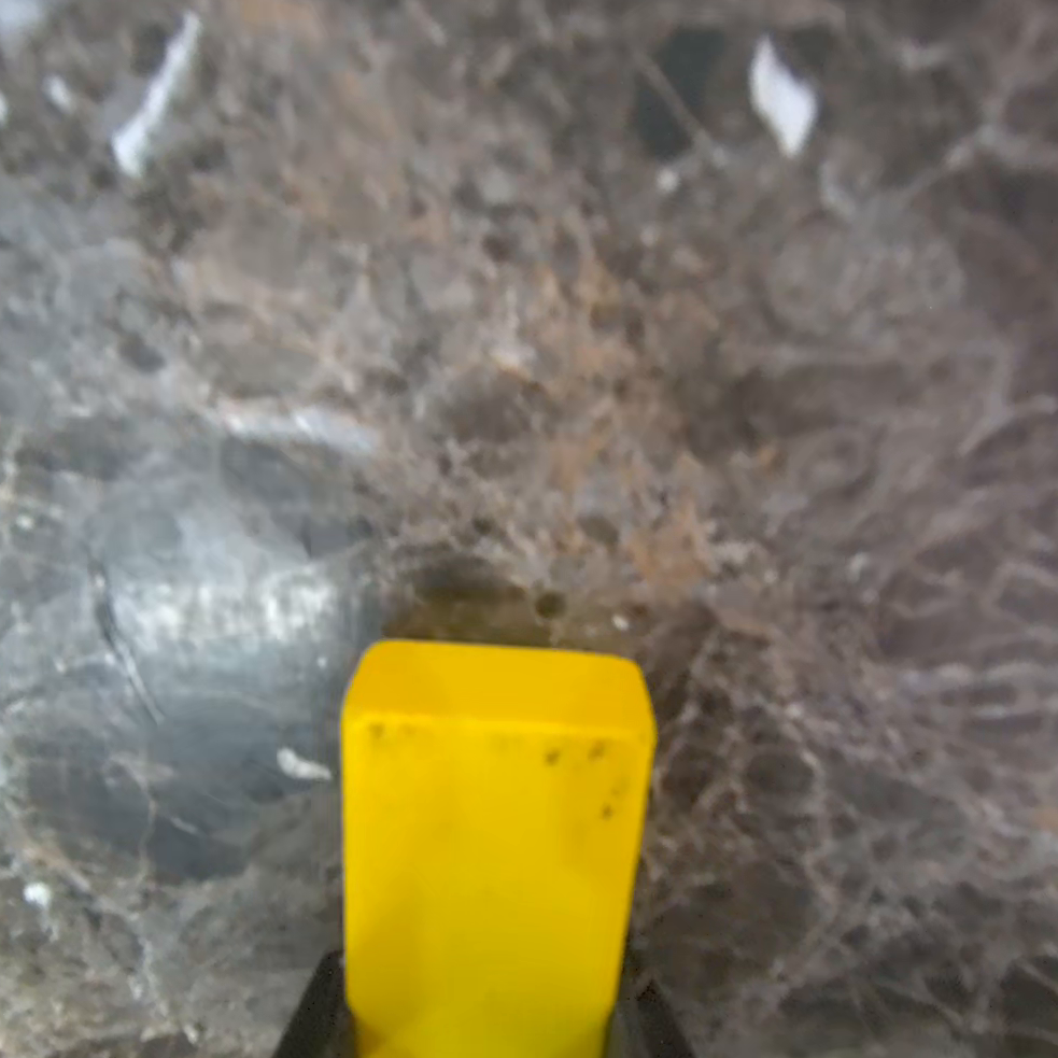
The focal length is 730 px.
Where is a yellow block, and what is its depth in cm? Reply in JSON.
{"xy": [494, 743], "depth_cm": 7.0}
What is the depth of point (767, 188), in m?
0.07
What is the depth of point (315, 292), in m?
0.07
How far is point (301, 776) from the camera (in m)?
0.09
